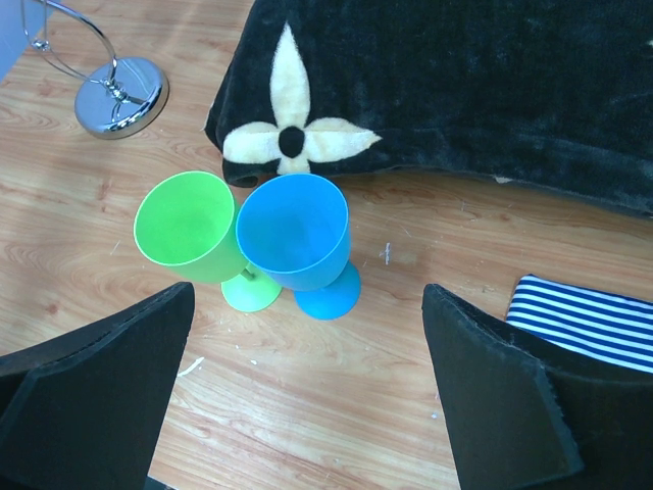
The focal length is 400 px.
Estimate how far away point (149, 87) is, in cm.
59.0
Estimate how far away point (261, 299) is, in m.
0.447
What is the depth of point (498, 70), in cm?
28.9
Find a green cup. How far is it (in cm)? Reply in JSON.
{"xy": [185, 224], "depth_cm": 36.3}
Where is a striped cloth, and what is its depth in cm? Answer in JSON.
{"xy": [606, 327], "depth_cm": 36.7}
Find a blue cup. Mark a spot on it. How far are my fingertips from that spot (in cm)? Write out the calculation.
Where the fingertips would meet: pixel (306, 294), depth ≈ 14.9 cm
Blue cup: pixel (293, 235), depth ≈ 36.4 cm
Forward = object depth - fingertip depth = 36.4 - 14.9 = 21.5 cm
Right of the fingertips ≈ -2.1 cm
Down from the fingertips ≈ -2.6 cm
Straight-line distance = √(forward² + right² + down²) = √(21.5² + (-2.1)² + (-2.6)²) = 21.8 cm
